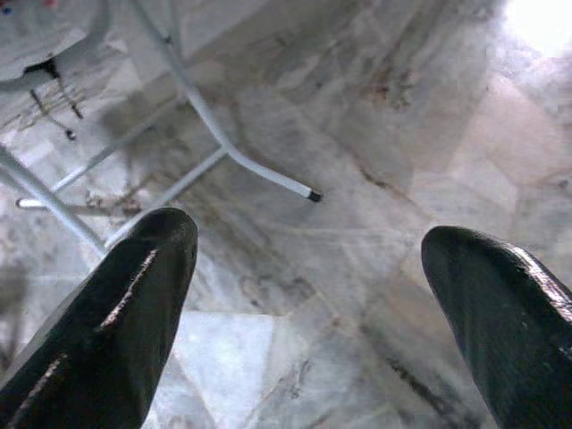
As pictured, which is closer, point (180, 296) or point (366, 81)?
point (180, 296)

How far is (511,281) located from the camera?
6.7 centimetres

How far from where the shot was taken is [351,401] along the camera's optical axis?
26.37 inches

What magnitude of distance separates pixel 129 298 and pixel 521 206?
0.946 metres

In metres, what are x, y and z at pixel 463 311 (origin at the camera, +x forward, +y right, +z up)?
(0.082, 0.040, -0.022)

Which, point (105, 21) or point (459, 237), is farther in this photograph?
point (105, 21)

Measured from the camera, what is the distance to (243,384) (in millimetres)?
712

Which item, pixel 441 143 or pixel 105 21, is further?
pixel 441 143

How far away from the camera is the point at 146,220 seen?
3.44 inches

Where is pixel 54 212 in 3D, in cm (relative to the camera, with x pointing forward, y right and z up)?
(62.9, -41.4, 0.9)

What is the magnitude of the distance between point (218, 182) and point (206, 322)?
1.149 feet

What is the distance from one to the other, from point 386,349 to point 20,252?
35.53 inches

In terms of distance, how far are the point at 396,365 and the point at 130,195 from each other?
0.759 m

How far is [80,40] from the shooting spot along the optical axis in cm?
56.3

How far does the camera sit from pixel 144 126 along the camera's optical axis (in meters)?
0.952

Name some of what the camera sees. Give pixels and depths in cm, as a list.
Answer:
- white tubular table leg (225, 145): 78.8 cm

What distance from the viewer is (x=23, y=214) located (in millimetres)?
939

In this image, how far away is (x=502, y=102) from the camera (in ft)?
3.116
